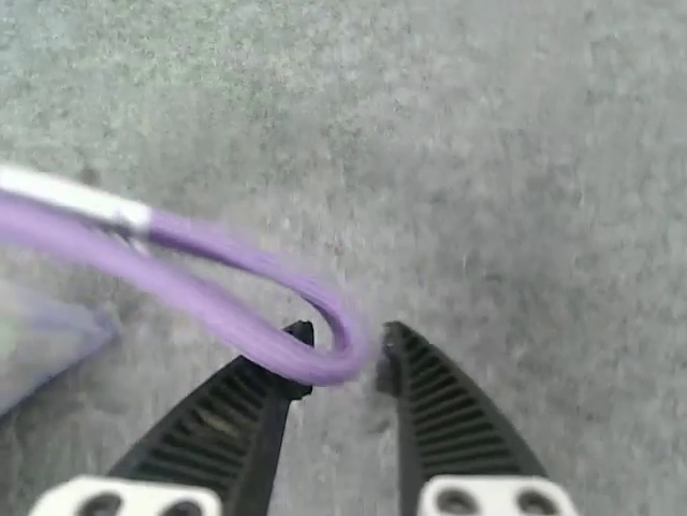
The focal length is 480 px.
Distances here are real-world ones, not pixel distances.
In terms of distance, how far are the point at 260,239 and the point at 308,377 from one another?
0.169 metres

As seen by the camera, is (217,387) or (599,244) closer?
(217,387)

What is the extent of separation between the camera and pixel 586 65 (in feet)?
0.960

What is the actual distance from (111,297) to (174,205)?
59 millimetres

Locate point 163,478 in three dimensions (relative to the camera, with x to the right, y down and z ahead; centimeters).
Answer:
(-3.0, 3.5, 7.6)

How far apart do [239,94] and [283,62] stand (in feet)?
0.112

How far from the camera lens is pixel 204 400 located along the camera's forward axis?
0.098 meters

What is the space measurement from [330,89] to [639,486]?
26.1cm

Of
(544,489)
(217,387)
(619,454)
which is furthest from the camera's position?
(619,454)

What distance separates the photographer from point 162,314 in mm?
253

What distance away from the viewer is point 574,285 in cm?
24.9

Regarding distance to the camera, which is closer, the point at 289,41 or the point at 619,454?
the point at 619,454

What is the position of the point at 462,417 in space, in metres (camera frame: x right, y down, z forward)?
(0.021, 0.031, 0.094)

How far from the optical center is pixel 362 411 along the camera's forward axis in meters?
0.234

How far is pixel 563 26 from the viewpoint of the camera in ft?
0.993

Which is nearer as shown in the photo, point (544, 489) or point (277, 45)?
point (544, 489)

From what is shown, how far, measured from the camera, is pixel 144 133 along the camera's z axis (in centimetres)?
28.9

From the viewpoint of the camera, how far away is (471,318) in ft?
0.807

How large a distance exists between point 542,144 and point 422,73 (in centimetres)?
8.3

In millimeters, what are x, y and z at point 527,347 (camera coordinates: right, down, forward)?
(86, 44, 240)

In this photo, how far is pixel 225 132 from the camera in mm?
287

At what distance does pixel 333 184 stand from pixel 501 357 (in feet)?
0.422

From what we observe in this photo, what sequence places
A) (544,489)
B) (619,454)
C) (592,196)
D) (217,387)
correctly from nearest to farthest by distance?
1. (544,489)
2. (217,387)
3. (619,454)
4. (592,196)
